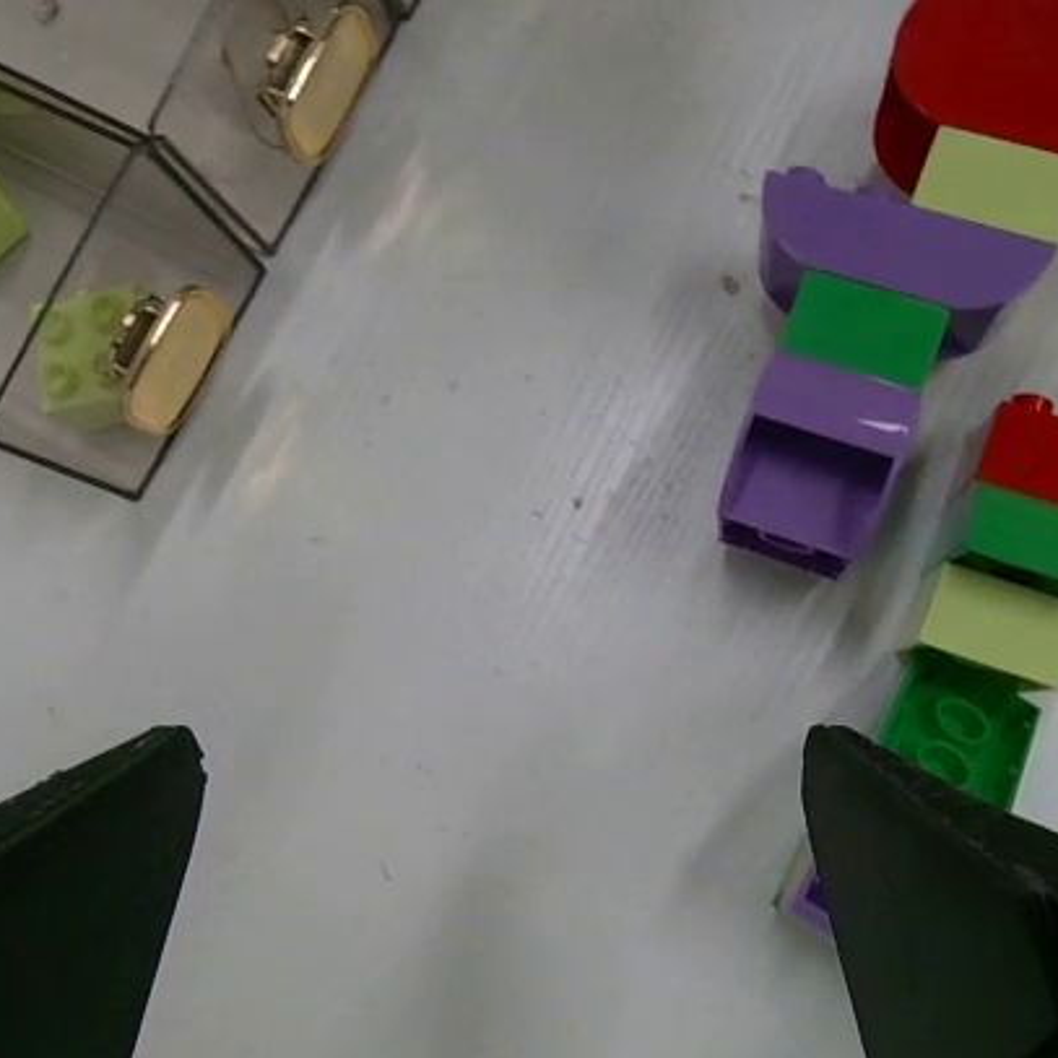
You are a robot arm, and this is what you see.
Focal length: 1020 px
Work out how long the green brick at (869, 331) is. (Unit: mm) -> 31
Measure the width of the green brick at (869, 331) from the image. (Unit: mm) -> 18
How far off is the purple brick at (827, 435) from the green brick at (869, 331)? (Unit: mm) -> 33
Can you tell how far the pale yellow-green brick at (983, 180) is from the camera? (Unit: mm) -> 215
